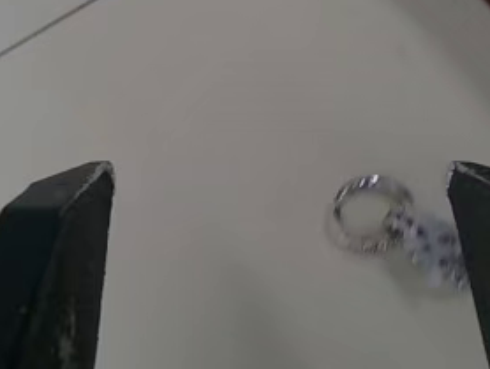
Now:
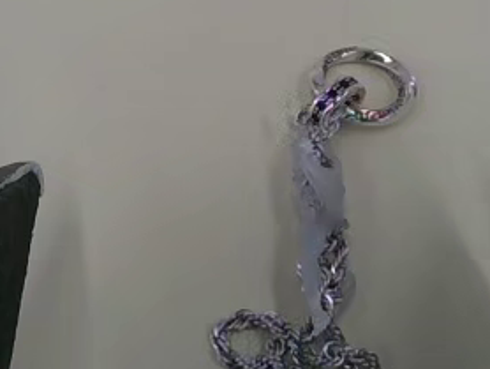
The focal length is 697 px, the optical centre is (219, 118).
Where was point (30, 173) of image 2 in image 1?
on the gripper
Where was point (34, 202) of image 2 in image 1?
on the gripper
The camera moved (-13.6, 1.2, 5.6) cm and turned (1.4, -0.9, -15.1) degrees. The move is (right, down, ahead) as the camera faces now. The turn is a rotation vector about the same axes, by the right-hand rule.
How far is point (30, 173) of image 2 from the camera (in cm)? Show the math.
In image 1: it moves with the camera, so can't triangulate
Depth by eye ~ 10.3 cm
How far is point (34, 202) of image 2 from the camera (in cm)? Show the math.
In image 1: it moves with the camera, so can't triangulate
Depth by eye ~ 10.4 cm
